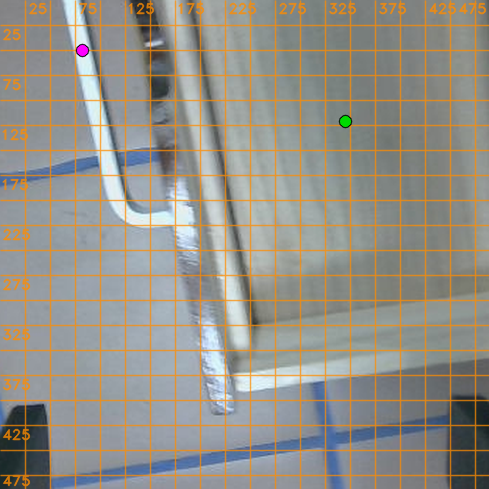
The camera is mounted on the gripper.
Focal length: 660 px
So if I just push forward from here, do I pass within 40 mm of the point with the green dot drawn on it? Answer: no
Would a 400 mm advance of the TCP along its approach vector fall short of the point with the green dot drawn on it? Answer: no
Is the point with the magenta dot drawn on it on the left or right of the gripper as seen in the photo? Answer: left
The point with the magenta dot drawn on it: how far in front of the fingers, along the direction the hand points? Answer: 294 mm
